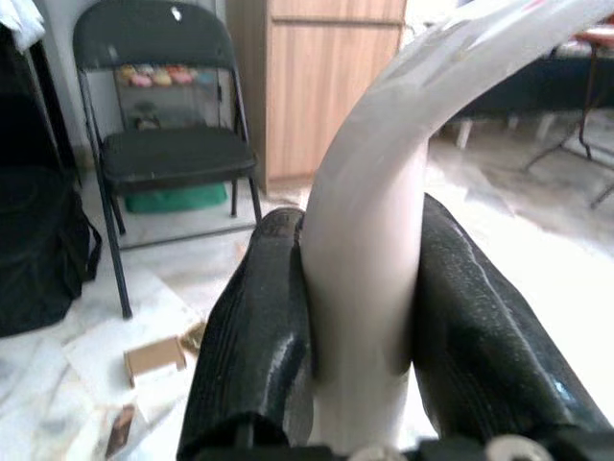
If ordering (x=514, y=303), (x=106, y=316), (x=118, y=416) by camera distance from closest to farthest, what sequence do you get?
(x=514, y=303) < (x=118, y=416) < (x=106, y=316)

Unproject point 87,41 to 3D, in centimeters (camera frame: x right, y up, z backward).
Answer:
(-56.1, 45.8, -94.6)

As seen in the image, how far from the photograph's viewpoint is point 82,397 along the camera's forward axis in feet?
2.753

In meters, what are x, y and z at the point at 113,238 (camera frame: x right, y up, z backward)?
(-0.521, -0.035, -0.996)

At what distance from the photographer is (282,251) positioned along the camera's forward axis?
63mm

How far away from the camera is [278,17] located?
4.271 ft

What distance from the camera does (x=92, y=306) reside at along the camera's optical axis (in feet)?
3.414

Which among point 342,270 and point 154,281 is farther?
point 154,281

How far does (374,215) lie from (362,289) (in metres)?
0.016

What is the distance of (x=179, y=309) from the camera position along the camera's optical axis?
1.061 metres

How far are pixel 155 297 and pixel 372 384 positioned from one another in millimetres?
1133

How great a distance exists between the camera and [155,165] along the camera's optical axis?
2.968 feet

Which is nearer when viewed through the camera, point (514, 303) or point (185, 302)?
point (514, 303)

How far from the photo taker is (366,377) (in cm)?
7.0

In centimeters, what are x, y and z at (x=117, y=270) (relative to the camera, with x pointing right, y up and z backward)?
(-51.1, -11.8, -99.6)

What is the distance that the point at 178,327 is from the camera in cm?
100.9

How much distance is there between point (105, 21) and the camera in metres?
0.960

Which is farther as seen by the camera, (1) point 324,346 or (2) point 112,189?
(2) point 112,189

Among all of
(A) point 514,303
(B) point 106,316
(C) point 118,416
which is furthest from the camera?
(B) point 106,316

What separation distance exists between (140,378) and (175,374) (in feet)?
0.248

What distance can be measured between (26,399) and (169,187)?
0.554m

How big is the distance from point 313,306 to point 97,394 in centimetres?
98.0
